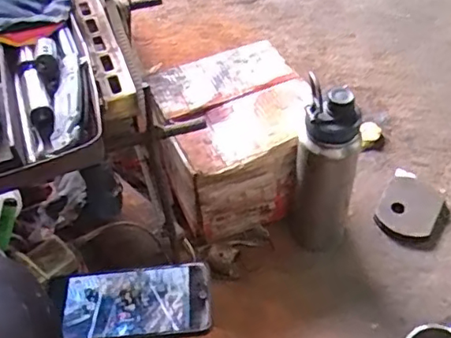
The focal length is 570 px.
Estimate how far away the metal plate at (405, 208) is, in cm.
87.7
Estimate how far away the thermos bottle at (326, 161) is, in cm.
76.5
